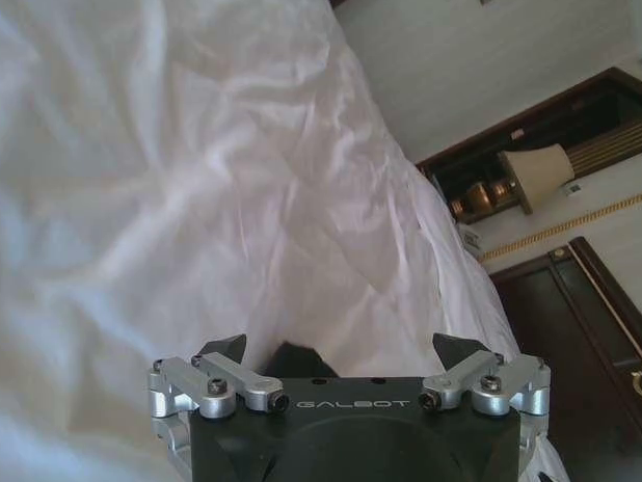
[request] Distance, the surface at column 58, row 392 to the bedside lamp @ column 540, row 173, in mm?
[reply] 2608 millimeters
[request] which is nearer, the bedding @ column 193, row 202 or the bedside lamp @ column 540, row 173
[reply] the bedding
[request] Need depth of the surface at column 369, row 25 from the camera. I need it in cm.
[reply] 312.8 centimeters
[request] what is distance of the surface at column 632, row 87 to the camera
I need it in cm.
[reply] 287.9 centimeters
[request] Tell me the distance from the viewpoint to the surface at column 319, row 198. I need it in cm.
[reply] 56.8 centimeters
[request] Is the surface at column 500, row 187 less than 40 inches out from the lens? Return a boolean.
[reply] false
